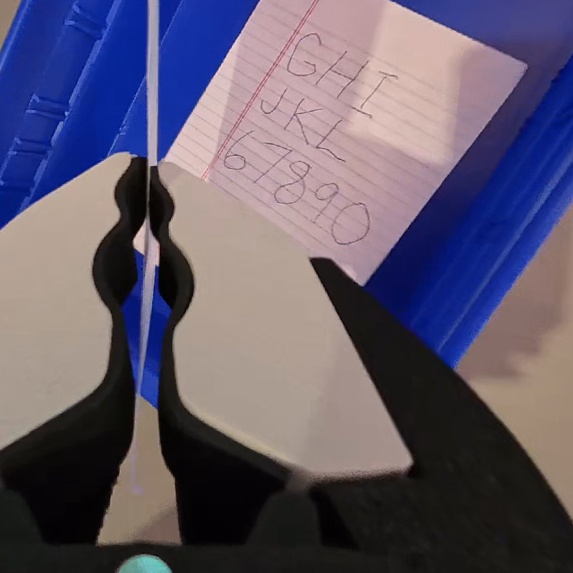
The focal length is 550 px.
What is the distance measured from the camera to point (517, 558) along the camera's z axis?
0.220ft

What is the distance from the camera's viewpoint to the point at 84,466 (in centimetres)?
6.9

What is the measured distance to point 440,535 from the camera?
0.219ft

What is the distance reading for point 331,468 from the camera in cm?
7.0

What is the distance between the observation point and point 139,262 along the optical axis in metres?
0.292

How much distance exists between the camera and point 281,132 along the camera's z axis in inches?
11.35

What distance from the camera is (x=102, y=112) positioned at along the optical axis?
285mm

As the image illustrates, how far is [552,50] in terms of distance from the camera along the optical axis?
0.853 feet

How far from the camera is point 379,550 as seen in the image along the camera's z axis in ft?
0.209
